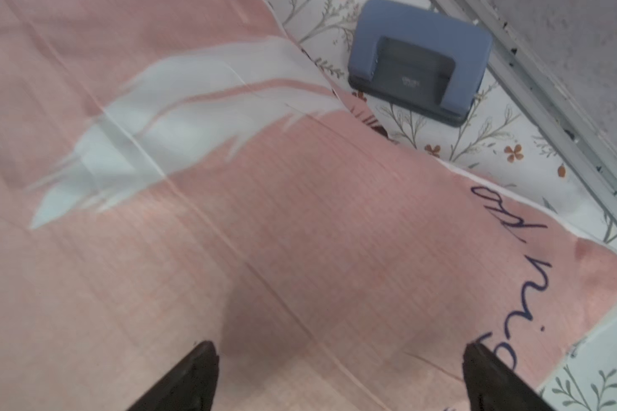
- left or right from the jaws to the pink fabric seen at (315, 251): left
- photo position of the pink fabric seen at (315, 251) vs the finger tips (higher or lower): higher
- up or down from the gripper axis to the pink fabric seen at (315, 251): up
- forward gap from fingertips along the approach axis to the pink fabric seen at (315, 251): 28mm
